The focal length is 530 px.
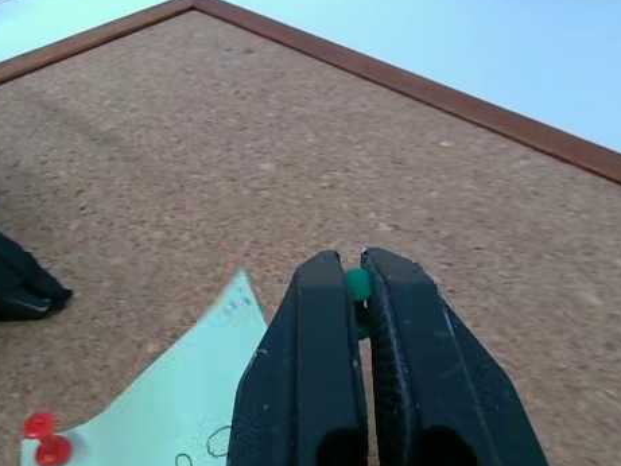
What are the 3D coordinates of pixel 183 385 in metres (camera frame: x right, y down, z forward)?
(-0.033, 0.040, 0.139)

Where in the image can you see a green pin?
[357,284]

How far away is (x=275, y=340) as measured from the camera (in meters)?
0.074

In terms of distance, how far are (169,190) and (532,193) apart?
0.134 metres

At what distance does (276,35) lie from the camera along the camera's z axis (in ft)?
0.936

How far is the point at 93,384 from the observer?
139mm

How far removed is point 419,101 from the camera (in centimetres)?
24.0

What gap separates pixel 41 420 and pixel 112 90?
0.171 meters

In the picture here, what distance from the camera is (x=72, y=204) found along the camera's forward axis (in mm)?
189

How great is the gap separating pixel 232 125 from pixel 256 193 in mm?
46

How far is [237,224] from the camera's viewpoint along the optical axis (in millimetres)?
182

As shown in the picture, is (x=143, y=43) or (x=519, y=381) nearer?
(x=519, y=381)

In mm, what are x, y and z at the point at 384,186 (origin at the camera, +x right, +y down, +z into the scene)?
(27, -17, 198)

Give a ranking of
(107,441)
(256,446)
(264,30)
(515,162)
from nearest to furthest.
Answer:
1. (256,446)
2. (107,441)
3. (515,162)
4. (264,30)

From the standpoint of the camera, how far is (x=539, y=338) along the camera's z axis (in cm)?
15.1

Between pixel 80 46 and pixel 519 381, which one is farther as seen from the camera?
pixel 80 46

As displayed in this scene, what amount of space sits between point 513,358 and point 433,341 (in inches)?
3.44

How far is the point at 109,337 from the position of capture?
15.0cm
